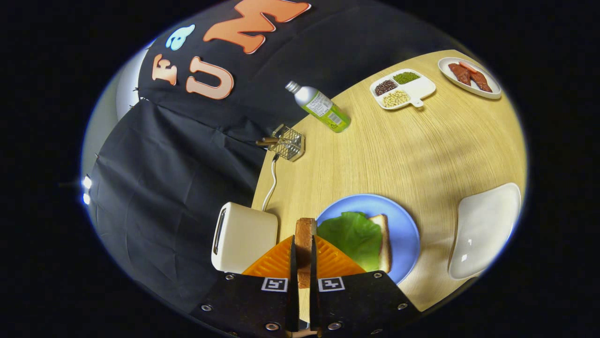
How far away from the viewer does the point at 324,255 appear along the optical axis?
10.3 cm

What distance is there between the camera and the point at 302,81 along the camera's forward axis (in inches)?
20.98

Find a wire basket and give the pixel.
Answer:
[287, 143]

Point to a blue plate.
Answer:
(398, 226)

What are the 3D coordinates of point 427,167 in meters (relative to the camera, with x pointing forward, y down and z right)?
(0.183, -0.014, 0.191)

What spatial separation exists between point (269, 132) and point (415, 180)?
3.122 ft

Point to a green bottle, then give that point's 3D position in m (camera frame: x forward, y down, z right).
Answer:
[321,108], at (0.323, -0.177, 0.039)

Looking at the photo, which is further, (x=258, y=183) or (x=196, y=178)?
(x=196, y=178)

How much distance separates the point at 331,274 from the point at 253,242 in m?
0.31

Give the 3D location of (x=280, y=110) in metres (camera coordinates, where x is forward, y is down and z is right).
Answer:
(0.746, -0.397, -0.129)

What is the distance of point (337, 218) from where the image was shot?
0.24 m

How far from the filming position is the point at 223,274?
0.06 meters

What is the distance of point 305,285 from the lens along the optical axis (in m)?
0.11

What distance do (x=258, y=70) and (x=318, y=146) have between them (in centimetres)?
47.4

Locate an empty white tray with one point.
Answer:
(484, 229)

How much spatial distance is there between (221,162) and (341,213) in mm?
971

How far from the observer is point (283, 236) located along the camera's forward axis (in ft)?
1.23

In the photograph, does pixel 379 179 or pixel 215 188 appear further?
pixel 215 188

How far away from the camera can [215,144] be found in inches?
36.75

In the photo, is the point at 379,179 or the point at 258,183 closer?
the point at 379,179

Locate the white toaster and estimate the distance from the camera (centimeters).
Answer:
(243,241), 31.3 centimeters

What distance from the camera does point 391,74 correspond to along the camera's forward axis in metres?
0.29

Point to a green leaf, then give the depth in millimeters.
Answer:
(352, 234), 206 millimeters
